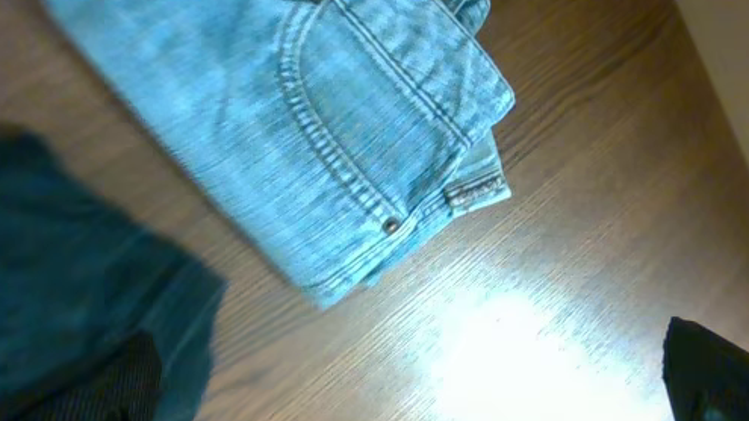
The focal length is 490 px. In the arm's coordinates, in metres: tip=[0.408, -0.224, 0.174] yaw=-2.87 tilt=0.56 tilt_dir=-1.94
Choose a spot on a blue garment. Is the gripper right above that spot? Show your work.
Blue garment: at (271, 20)
Spot straight below the gripper: (282, 252)
Offset right in the image ≈ -0.007 m
Offset up in the image ≈ 0.104 m
Image right, in the arm's axes = (cos(yaw), sin(yaw)) = (cos(-2.87), sin(-2.87)) = (-0.963, -0.268)
Image up, in the arm's axes = (-sin(yaw), cos(yaw)) = (0.268, -0.963)
Move = offset right × image right + offset up × image up = -0.007 × (-0.963, -0.268) + 0.104 × (0.268, -0.963) = (0.035, -0.098) m
Target = tip + move = (0.408, -0.224) + (0.035, -0.098) = (0.443, -0.322) m
Distance to move = √(0.035² + (-0.098)²) = 0.104 m
Lined up (within 0.02 m)? 0.104 ≥ 0.02, so no
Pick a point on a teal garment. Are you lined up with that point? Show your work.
Teal garment: at (43, 276)
Spot straight below the gripper: (282, 252)
Offset right in the image ≈ -0.096 m
Offset up in the image ≈ -0.005 m
Image right, in the arm's axes = (cos(yaw), sin(yaw)) = (cos(-2.87), sin(-2.87)) = (-0.963, -0.268)
Image up, in the arm's axes = (-sin(yaw), cos(yaw)) = (0.268, -0.963)
Move = offset right × image right + offset up × image up = -0.096 × (-0.963, -0.268) + (-0.005) × (0.268, -0.963) = (0.091, 0.031) m
Target = tip + move = (0.408, -0.224) + (0.091, 0.031) = (0.499, -0.193) m
Distance to move = √(0.091² + 0.031²) = 0.096 m
Lined up (within 0.02 m)? 0.096 ≥ 0.02, so no
